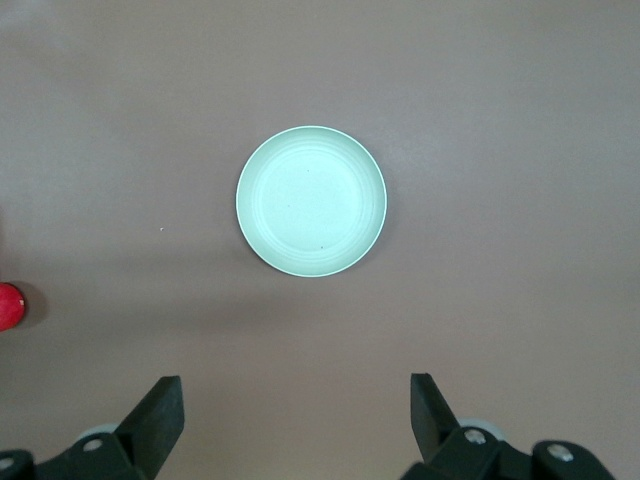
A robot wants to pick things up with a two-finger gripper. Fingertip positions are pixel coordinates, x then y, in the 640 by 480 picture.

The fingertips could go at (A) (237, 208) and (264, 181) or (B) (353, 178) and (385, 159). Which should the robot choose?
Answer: B

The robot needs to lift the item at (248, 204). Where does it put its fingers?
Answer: [[232, 187], [268, 202]]

